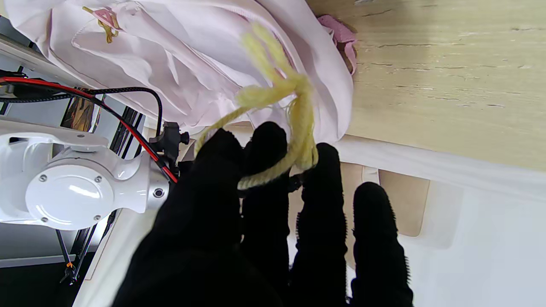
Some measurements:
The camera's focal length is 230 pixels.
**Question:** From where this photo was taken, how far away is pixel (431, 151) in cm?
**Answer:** About 44.9 centimeters

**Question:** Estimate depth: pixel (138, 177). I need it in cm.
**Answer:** About 26.8 centimeters

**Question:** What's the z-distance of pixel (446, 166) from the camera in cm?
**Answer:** About 42.9 centimeters

